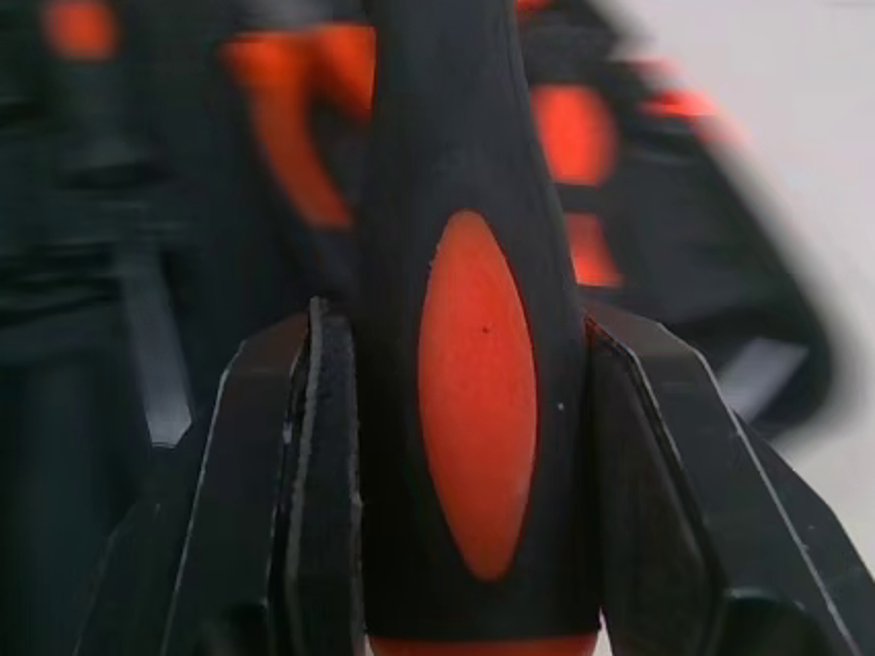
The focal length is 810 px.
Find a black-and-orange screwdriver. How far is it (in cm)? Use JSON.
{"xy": [465, 159], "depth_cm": 8.5}
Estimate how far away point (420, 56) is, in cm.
9.3
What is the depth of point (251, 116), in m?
0.26
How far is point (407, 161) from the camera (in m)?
0.09
